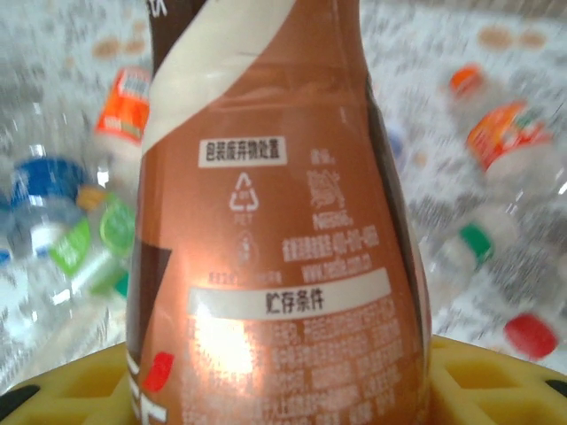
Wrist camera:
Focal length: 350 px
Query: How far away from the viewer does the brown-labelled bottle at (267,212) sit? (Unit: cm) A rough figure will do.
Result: 6 cm
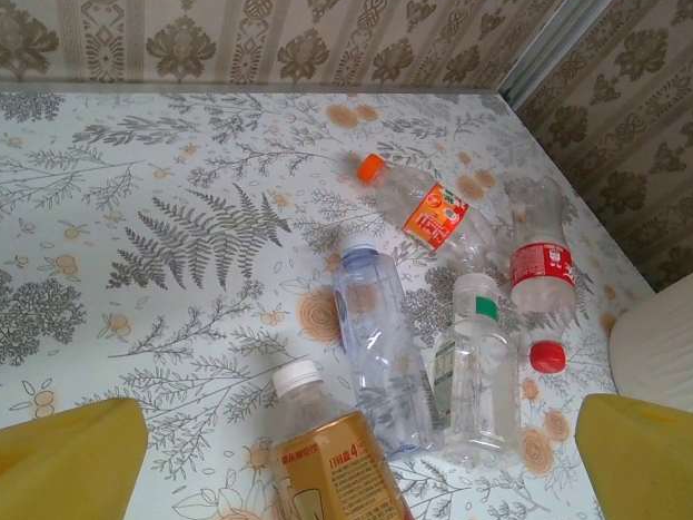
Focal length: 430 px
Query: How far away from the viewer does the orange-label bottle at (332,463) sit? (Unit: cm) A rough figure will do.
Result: 24 cm
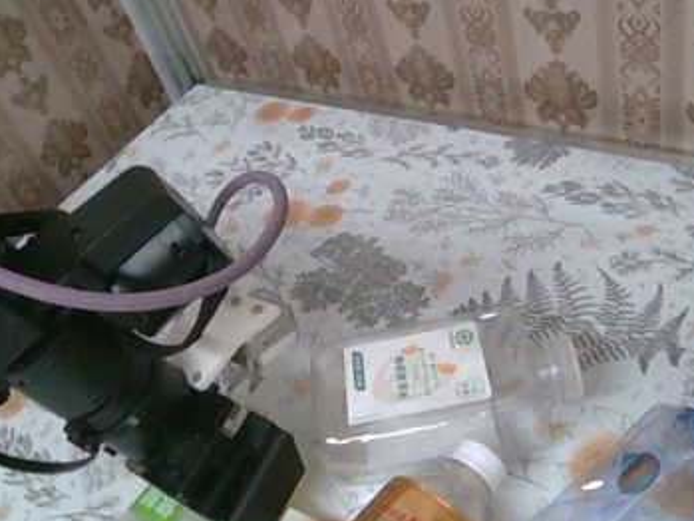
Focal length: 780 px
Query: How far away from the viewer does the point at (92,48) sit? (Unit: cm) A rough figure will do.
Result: 89 cm
